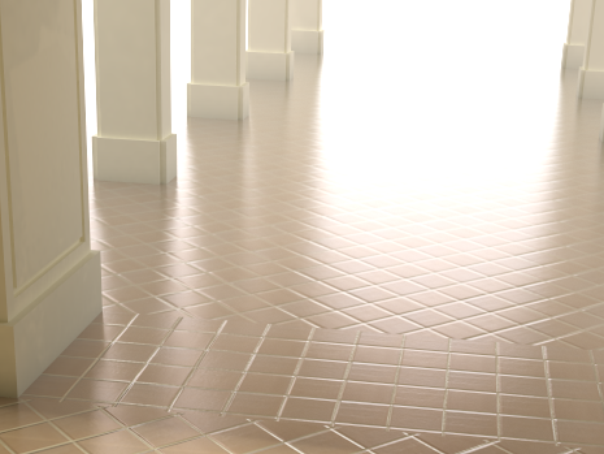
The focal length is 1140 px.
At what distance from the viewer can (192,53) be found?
588 inches

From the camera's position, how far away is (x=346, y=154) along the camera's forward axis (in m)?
13.1

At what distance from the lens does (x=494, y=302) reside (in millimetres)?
8123

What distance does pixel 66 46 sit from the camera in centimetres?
692

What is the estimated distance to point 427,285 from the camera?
27.8 feet

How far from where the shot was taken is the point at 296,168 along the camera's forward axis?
12266 mm

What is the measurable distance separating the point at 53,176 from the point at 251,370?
5.34 feet

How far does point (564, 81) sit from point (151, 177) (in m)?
10.6

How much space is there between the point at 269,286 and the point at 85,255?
148 cm

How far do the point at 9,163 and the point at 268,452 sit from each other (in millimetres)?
2058

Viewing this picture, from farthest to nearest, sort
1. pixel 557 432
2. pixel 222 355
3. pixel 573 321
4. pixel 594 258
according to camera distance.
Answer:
pixel 594 258 → pixel 573 321 → pixel 222 355 → pixel 557 432

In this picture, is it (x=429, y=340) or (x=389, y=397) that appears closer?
(x=389, y=397)

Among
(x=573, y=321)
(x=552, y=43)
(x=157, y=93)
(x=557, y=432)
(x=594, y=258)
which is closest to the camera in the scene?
(x=557, y=432)

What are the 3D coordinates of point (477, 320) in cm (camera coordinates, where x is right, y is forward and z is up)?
(120, 773, -64)

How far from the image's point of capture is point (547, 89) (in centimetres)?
1887

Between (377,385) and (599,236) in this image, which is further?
(599,236)

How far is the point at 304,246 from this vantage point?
9.37m

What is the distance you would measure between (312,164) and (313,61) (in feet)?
29.5

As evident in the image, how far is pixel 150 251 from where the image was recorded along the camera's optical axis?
9083 mm

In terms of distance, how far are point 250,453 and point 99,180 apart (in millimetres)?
6195

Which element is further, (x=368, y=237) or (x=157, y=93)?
(x=157, y=93)

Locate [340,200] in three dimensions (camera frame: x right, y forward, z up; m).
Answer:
(0.38, 10.93, 0.24)

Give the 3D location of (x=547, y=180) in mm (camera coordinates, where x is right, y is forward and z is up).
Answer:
(2617, 12142, 490)
